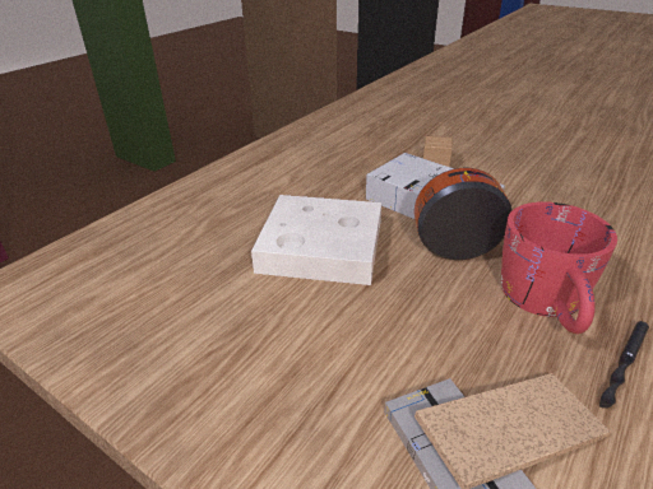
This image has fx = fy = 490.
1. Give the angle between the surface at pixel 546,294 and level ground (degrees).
82°
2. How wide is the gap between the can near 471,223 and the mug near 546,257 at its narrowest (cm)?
0.8 cm
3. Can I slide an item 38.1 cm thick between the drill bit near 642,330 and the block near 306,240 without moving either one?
No
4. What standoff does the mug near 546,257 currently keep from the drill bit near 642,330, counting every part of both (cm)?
3.3 cm
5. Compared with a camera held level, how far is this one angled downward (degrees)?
35°
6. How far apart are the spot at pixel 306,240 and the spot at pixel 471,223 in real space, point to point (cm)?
15.0 cm
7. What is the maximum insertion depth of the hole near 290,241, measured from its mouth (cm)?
1.0 cm
